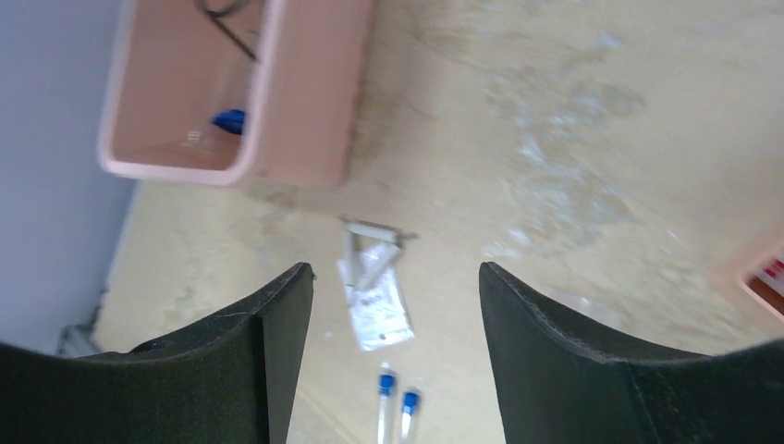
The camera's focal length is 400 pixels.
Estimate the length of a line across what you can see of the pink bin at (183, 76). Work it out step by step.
True span ≈ 23.8 cm
Edges: (107, 91), (356, 93)
Span in pixels = √((356 − 107)² + (93 − 91)²) = 249 px
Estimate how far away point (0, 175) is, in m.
0.518
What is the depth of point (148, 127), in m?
0.405
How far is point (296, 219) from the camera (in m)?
0.449
